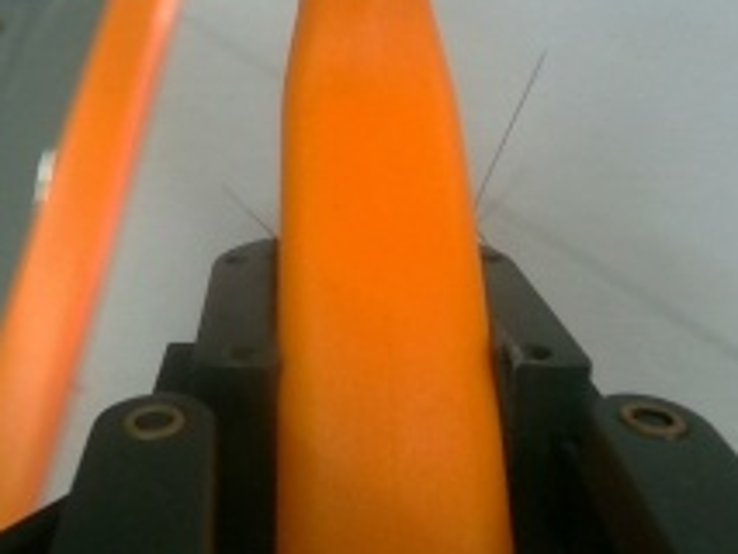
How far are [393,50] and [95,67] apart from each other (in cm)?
12.2

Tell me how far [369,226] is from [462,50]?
0.360 feet

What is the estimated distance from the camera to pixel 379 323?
0.08 metres

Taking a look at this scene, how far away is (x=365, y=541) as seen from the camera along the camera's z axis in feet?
0.24

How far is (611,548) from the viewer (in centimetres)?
7.1

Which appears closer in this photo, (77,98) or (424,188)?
(424,188)

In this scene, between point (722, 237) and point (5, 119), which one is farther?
point (5, 119)

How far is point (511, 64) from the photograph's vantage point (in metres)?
0.18

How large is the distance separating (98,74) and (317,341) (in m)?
0.14

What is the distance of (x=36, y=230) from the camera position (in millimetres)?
172

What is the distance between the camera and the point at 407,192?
0.09 meters

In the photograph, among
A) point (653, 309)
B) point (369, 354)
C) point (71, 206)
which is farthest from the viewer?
point (71, 206)

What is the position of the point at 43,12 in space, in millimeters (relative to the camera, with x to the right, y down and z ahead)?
(-92, -75, 203)

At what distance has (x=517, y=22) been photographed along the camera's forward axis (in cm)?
18.5

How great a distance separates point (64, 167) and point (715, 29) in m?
0.16

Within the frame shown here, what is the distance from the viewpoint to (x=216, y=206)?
172 mm

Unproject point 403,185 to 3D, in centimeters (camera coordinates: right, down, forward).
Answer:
(0.4, -1.1, 9.0)

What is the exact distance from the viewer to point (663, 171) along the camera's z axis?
166 millimetres

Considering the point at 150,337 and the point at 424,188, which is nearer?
the point at 424,188

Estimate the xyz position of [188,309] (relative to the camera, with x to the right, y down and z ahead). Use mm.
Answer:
(-40, 7, 162)

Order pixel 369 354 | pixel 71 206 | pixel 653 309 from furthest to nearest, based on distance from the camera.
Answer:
pixel 71 206
pixel 653 309
pixel 369 354

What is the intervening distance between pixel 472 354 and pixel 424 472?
0.55 inches

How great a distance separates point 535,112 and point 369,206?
0.10 meters
